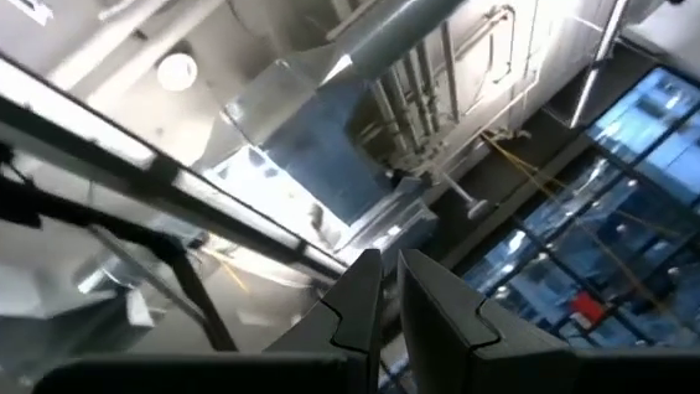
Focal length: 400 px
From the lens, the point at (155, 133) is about 239 centimeters away.
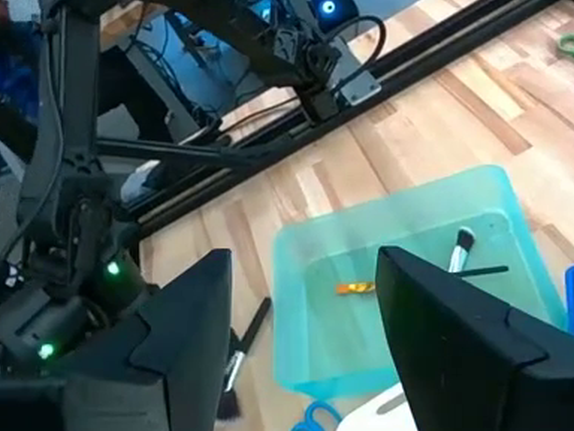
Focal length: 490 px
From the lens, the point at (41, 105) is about 40 centimeters away.
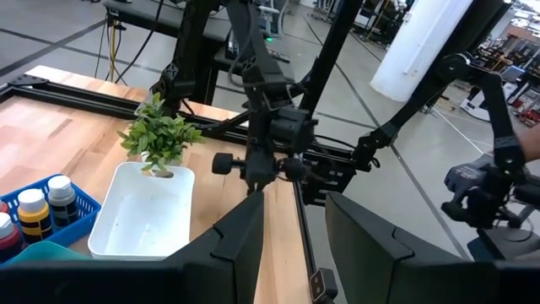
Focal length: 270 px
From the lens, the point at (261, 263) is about 52 centimeters away.
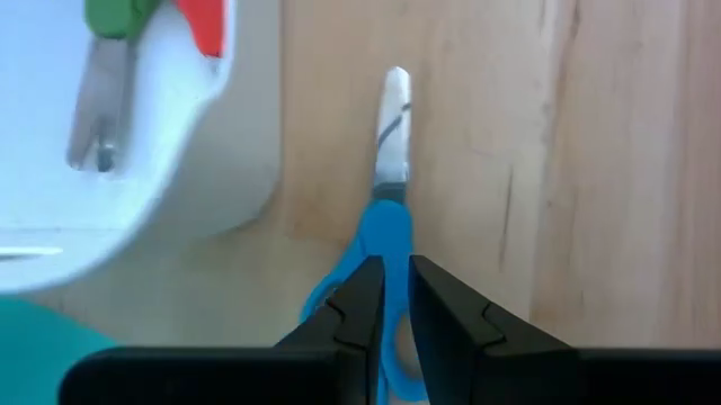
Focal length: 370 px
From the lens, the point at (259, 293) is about 13 centimeters away.
